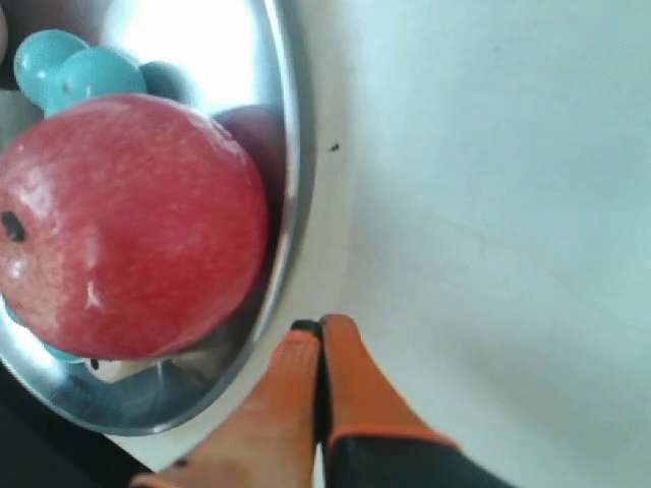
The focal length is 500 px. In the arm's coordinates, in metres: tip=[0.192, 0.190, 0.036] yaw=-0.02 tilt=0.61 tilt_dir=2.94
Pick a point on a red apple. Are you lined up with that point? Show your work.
Red apple: at (127, 218)
Where the gripper would land if it went straight down: (395, 302)
Gap right in the picture ≈ -0.043 m
Gap up in the picture ≈ 0.031 m
Picture right, in the arm's axes = (cos(yaw), sin(yaw)) = (cos(-0.02), sin(-0.02)) = (1.000, -0.020)
Picture up, in the arm's axes = (-sin(yaw), cos(yaw)) = (0.020, 1.000)
Move = gap right × picture right + gap up × picture up = -0.043 × (1.000, -0.020) + 0.031 × (0.020, 1.000) = (-0.042, 0.032) m
Goal = tip + move = (0.192, 0.190) + (-0.042, 0.032) = (0.150, 0.222) m
Length of the move = √((-0.042)² + 0.032²) = 0.053 m
Lined up (within 0.02 m)? 0.053 ≥ 0.02, so no
